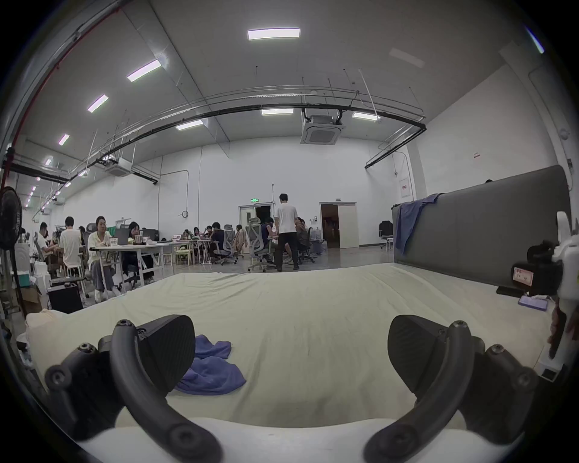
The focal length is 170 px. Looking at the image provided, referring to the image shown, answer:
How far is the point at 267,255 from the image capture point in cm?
420.8

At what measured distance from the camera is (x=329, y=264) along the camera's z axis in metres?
4.309

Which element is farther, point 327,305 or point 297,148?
point 297,148

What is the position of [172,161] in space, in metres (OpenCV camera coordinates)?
(-6.058, -3.642, 7.041)

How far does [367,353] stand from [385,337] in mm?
96

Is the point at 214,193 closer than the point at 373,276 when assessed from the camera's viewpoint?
No

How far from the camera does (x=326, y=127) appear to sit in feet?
11.943

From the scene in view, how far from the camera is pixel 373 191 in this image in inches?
289.23

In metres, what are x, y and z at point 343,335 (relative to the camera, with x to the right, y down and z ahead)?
(0.162, 0.311, 0.442)

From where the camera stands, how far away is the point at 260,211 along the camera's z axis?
7.223 m

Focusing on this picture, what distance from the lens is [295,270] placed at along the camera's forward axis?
151.64 inches

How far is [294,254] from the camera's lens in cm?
396.0

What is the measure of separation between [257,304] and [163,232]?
8762 mm

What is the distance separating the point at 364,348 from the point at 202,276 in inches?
48.37

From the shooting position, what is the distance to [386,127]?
5.978 metres

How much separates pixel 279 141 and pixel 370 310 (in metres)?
8.061

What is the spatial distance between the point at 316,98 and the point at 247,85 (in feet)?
7.106

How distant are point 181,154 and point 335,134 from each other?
7.564 metres

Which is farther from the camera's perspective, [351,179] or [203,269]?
[351,179]

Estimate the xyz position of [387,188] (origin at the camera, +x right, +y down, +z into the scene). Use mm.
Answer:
(4740, -2133, 7359)

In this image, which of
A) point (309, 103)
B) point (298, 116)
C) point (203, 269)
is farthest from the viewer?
point (298, 116)

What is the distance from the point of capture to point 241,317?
58.9 cm

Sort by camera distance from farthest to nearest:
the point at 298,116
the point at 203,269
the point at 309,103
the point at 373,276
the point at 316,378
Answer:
the point at 298,116, the point at 203,269, the point at 309,103, the point at 373,276, the point at 316,378
